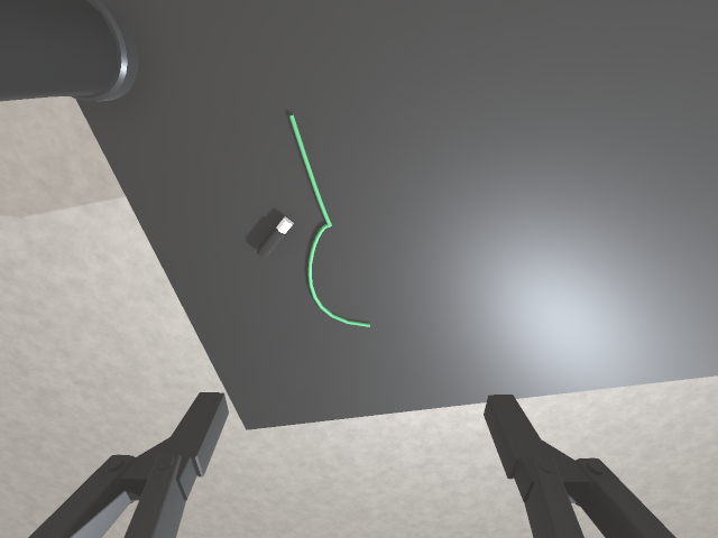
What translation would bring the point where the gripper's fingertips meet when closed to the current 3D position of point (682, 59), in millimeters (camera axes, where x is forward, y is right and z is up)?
(173, 288, 238)

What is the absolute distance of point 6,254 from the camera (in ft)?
4.121

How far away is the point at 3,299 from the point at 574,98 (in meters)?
1.909

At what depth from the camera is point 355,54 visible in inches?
12.22

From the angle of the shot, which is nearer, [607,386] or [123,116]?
[123,116]

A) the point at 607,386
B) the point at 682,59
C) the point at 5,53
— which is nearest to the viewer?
the point at 5,53

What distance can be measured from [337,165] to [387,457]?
176.3cm

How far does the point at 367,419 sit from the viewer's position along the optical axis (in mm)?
1623

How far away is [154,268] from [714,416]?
246.6 cm

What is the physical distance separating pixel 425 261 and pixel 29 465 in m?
2.565

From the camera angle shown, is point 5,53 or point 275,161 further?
point 275,161

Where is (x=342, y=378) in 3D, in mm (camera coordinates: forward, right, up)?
(494, -23, -156)

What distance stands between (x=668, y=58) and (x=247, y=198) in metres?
0.416

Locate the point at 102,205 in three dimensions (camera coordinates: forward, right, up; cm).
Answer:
(116.1, -86.0, 21.3)

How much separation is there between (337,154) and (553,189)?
22.9cm

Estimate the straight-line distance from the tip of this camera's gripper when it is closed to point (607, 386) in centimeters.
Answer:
51.5

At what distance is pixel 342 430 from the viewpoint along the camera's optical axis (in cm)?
166.4

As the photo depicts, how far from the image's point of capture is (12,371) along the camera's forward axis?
1527mm

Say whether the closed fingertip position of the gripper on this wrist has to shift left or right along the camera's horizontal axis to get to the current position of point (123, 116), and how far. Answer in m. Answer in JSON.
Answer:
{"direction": "left", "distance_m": 0.229}

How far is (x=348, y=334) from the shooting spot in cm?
45.8

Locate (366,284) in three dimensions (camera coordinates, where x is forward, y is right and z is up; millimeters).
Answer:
(421, 9, -18)

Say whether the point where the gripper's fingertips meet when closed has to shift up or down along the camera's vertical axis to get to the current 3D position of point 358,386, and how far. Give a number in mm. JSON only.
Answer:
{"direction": "down", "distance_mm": 118}

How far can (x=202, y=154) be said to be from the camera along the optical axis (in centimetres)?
35.4

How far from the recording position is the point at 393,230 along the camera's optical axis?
388 mm

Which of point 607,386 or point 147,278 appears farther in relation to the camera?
point 147,278

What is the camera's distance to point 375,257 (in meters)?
0.404

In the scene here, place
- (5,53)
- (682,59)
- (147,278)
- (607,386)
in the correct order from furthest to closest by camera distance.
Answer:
(147,278), (607,386), (682,59), (5,53)
